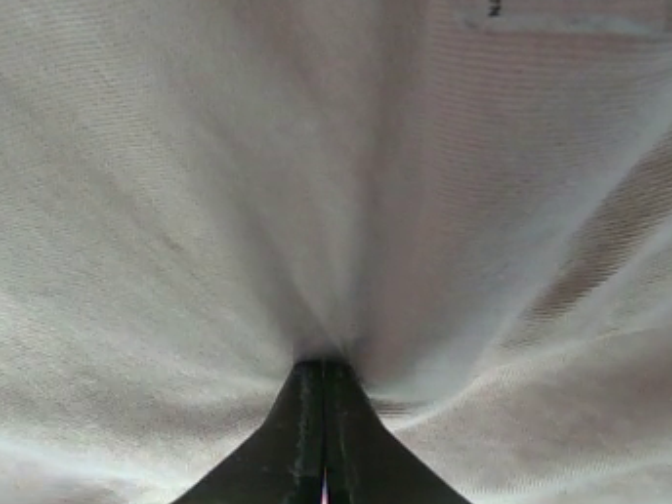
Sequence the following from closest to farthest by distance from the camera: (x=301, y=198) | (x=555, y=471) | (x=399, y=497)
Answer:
(x=399, y=497) < (x=301, y=198) < (x=555, y=471)

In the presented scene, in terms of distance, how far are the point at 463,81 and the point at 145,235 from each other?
0.05 meters

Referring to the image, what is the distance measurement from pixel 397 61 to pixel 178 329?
0.06 m

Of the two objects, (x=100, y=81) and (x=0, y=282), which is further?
(x=0, y=282)

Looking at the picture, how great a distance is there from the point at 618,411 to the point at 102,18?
12.0cm

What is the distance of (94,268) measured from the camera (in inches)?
4.69

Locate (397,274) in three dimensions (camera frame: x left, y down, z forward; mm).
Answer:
(-9, 4, 118)

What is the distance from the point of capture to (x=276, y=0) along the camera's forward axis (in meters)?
0.09

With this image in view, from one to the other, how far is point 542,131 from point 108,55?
0.05 metres

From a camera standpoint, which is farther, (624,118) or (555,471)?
(555,471)

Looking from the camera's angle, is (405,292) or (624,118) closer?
(624,118)

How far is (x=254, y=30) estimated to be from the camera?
92 mm

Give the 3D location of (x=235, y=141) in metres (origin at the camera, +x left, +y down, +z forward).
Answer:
(0.014, -0.015, 0.103)

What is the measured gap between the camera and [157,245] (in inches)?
4.58

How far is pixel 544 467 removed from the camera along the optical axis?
0.16 metres

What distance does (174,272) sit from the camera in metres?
0.12

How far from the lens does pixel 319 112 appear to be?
3.92 inches

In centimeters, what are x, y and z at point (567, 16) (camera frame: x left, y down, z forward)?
(-2.6, -2.6, 8.6)

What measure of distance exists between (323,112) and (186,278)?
0.125ft

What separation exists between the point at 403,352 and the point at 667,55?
0.06 m

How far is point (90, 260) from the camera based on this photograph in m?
0.12

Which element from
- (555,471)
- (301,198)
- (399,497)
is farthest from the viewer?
(555,471)

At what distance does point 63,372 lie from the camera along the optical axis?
136 mm
